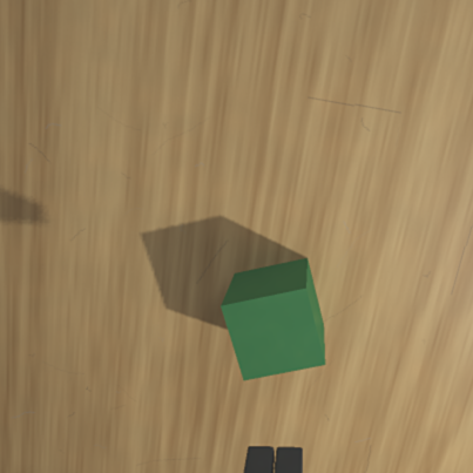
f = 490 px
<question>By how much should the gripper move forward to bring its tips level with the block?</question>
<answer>about 0.060 metres</answer>
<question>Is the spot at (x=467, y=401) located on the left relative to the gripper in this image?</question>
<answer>no</answer>
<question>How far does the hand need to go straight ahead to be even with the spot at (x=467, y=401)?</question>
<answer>about 0.097 metres</answer>
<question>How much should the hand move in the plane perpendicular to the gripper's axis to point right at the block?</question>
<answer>left: 0.004 metres and up: 0.018 metres</answer>
